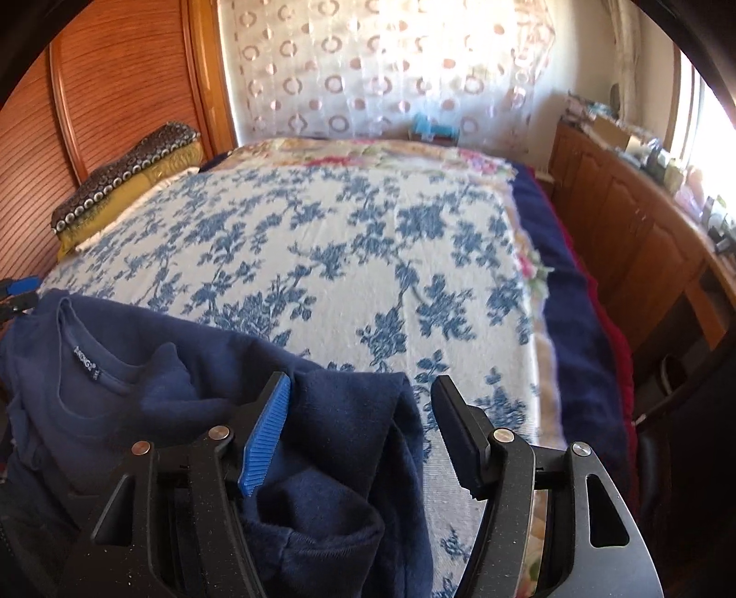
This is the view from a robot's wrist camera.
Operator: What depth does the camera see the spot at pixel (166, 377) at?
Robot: I'd estimate 4.8 in.
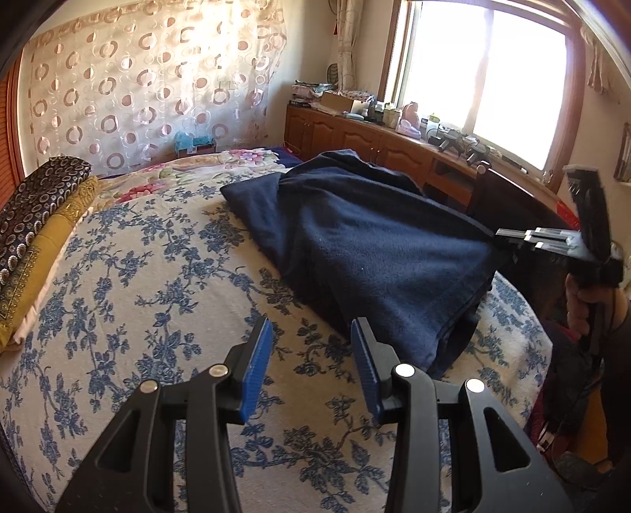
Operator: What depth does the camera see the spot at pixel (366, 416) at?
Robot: I'd estimate 5.4 in.
